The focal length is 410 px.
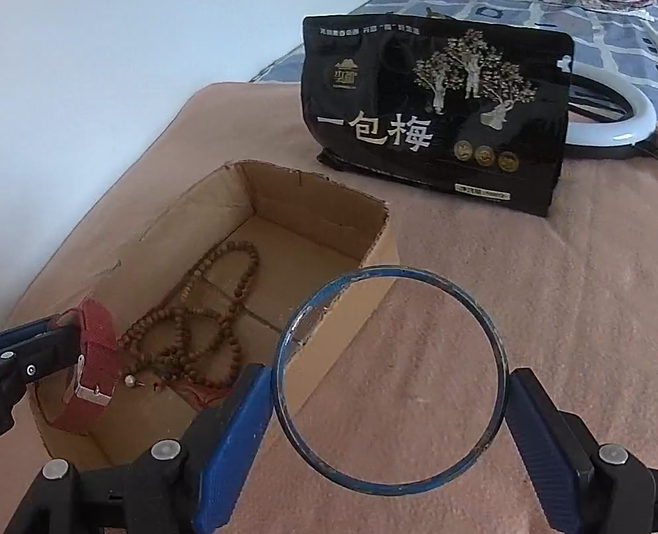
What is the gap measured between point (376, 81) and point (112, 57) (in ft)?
1.250

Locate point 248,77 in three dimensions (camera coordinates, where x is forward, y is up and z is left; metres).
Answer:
(0.680, 0.343, 0.155)

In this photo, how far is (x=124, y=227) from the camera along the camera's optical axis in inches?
16.63

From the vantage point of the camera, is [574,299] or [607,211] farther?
[607,211]

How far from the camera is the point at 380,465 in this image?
21.2 centimetres

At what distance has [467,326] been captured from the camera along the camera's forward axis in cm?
25.6

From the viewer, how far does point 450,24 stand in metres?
0.252

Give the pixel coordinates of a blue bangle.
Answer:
[392,382]

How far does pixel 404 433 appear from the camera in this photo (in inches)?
8.70

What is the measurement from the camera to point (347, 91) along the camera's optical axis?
0.336 metres

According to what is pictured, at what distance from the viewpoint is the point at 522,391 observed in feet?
0.322

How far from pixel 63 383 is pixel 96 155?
41.9 cm

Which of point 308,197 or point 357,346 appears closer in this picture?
point 357,346

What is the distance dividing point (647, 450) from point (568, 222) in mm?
194

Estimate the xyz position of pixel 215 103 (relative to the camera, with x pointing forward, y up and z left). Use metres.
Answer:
(0.555, 0.239, 0.174)

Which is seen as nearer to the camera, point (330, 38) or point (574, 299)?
point (574, 299)

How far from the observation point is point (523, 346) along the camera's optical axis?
23.6cm

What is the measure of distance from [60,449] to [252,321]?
17.0 centimetres
